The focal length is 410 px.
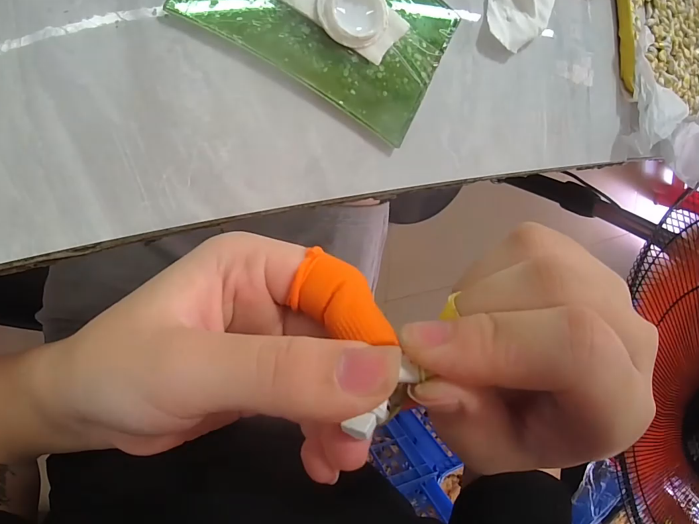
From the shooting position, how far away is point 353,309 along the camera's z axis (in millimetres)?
113

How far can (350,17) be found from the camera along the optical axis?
131mm

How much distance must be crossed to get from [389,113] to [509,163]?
0.084 m

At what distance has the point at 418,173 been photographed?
17.8cm

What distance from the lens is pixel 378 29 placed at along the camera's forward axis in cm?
13.6

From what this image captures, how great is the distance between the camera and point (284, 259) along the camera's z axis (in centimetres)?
12.2

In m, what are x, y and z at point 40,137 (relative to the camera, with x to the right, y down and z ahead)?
(-0.103, -0.044, 0.105)

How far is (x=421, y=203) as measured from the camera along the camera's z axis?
112.1 centimetres

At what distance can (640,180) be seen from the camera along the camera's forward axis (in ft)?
6.045

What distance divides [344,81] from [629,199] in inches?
89.11

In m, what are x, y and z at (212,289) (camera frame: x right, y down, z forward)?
(-0.040, 0.008, 0.115)

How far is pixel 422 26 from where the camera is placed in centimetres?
14.7

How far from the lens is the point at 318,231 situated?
330 millimetres

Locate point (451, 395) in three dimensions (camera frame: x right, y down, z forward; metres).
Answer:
(0.024, 0.029, 0.086)
